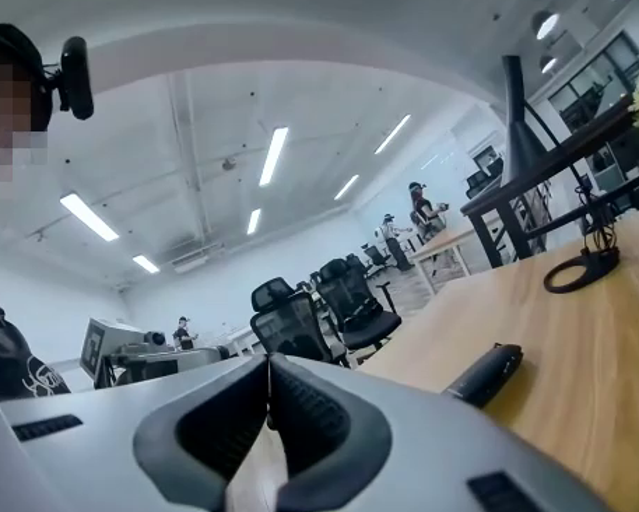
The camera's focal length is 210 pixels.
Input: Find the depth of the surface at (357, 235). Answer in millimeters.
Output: 5835 mm
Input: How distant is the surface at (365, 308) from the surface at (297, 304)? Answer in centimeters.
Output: 79.6 cm
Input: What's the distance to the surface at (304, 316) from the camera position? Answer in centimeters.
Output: 150.8 cm
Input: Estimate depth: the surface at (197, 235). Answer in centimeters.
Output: 460.6 cm
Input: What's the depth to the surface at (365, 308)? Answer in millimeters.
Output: 2033 mm
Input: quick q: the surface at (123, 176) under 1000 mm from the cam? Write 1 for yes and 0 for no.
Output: 0
